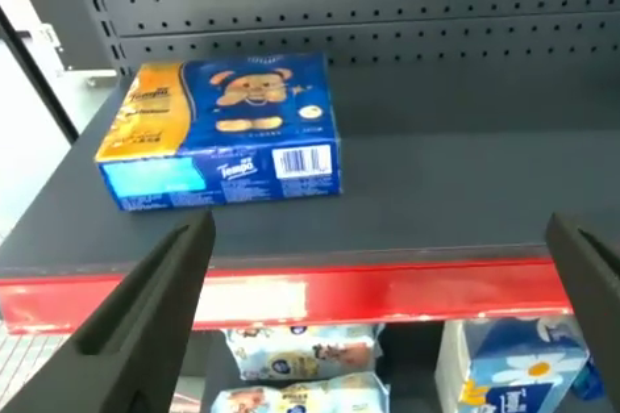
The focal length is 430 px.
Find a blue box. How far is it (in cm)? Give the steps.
Location: (221, 138)
Opposite edges: (104, 139), (334, 122)
Size in the image = √((334 - 104)² + (139 - 122)²) = 231 px
Real size ≈ 15.7 cm
Depth = focal length × real size / size in the image = 430 × 15.7 / 231 = 29.2 cm
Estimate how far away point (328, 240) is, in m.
0.283
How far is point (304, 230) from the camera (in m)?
0.290
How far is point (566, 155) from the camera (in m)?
0.349
